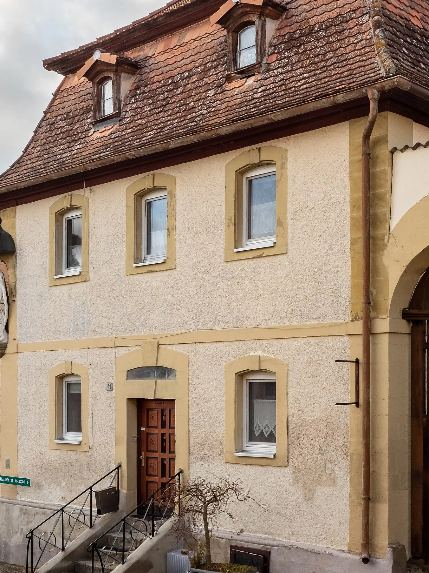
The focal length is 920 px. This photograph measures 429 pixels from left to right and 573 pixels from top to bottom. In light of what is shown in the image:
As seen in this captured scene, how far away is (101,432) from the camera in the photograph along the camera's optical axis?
15788mm

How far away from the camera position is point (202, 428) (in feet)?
45.9

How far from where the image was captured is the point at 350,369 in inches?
473

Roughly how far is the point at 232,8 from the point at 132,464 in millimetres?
7474

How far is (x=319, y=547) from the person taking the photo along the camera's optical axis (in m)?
12.1

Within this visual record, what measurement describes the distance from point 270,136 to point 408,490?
517cm

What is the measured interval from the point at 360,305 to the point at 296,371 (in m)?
1.41

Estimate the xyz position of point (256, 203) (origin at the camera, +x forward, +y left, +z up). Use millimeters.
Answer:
(13601, -620, 1220)

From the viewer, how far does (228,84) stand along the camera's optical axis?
14.3 metres

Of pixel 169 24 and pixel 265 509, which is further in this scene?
pixel 169 24

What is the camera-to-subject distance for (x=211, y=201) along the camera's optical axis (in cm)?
1400

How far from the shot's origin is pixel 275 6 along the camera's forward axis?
45.8ft

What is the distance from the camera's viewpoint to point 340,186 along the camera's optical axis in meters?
12.2

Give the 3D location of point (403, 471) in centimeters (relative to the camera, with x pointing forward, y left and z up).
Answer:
(1176, -239, -234)

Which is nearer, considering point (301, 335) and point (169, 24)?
point (301, 335)

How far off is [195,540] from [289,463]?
209cm

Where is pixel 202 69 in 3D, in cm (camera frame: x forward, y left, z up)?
(1499, 20, 352)

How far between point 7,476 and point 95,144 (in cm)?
629

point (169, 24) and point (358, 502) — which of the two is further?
point (169, 24)

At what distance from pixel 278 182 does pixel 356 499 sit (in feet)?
14.5

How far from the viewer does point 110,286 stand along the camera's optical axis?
51.5ft
